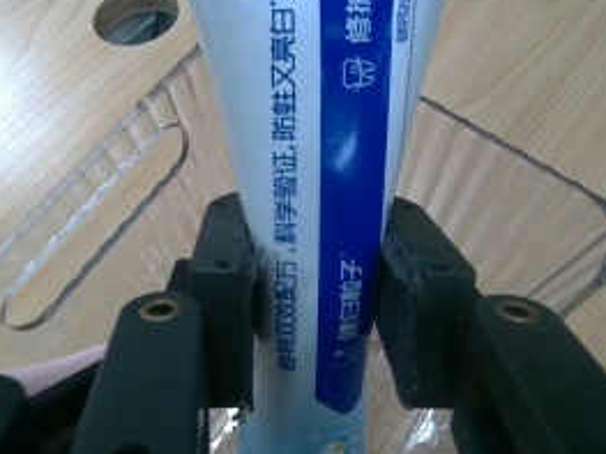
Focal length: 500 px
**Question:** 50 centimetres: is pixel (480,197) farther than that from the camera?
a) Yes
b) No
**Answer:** b)

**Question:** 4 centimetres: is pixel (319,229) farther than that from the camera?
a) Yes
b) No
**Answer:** a)

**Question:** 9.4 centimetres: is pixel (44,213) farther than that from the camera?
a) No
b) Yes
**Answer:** b)

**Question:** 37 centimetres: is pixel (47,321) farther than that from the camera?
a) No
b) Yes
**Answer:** a)

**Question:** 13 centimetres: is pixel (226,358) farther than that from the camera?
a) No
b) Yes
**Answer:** a)

